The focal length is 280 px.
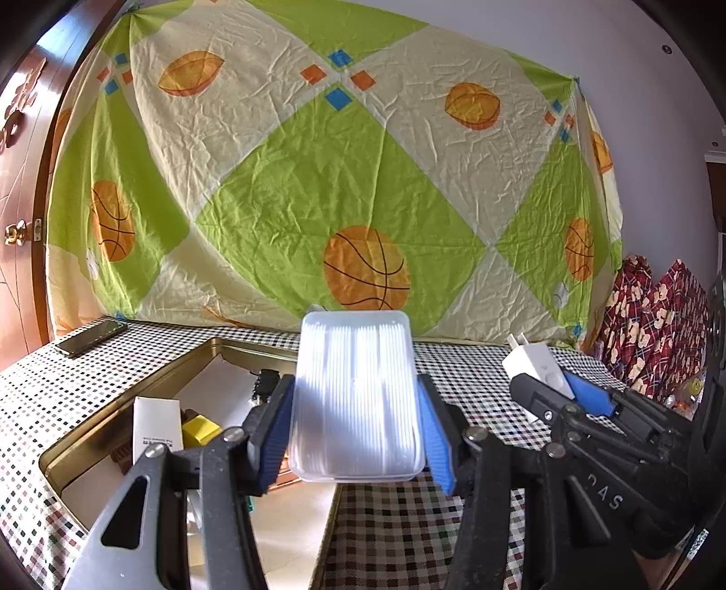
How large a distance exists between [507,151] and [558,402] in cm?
54.6

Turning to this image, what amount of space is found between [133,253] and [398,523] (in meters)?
0.577

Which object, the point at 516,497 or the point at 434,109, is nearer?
the point at 516,497

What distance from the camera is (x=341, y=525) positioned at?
15.3 centimetres

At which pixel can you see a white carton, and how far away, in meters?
(157,429), 0.154 meters

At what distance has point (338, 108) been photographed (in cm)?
38.4

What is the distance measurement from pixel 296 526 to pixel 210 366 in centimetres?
23.6

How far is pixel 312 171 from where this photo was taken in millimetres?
408

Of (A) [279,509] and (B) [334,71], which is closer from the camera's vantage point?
(A) [279,509]

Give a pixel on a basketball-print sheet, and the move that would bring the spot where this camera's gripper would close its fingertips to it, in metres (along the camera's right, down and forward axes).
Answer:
(318, 182), offset (-0.060, -0.243, 0.284)

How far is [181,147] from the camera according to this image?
1.165ft

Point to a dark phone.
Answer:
(91, 338)

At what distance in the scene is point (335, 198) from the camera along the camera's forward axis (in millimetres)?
426

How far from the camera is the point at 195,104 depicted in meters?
0.333

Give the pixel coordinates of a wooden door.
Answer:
[18, 182]

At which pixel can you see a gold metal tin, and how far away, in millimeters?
(135, 390), 188 millimeters

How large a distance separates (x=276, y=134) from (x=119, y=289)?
16.36 inches

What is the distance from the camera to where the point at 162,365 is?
12.74 inches

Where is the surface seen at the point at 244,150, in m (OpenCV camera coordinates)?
(-0.184, -0.265, 0.380)

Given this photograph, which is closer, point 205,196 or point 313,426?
point 313,426

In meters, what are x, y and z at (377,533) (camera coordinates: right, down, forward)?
(0.016, 0.156, 0.148)

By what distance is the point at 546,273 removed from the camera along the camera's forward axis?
52.1cm
